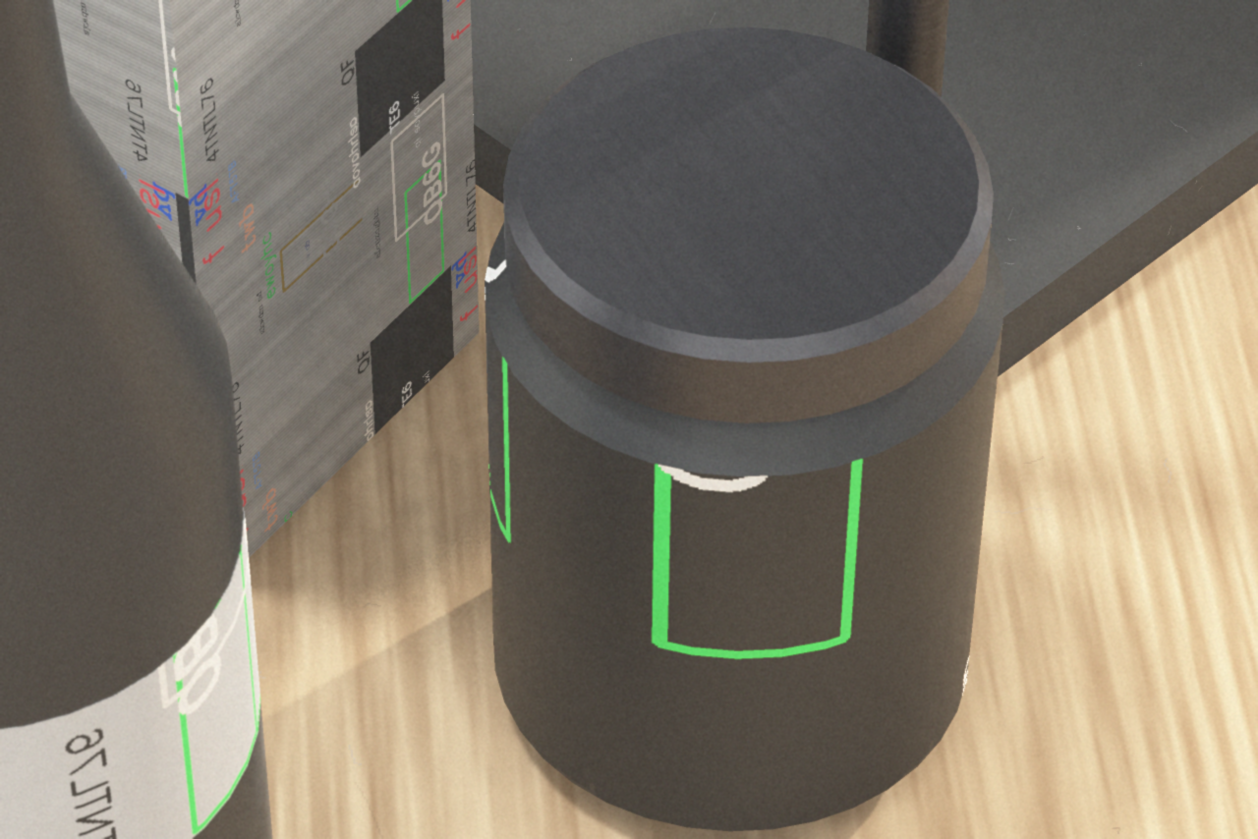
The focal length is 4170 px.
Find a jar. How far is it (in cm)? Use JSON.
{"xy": [739, 425], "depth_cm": 53.4}
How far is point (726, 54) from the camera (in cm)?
56.1
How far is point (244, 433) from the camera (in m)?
0.61
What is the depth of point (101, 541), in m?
0.44
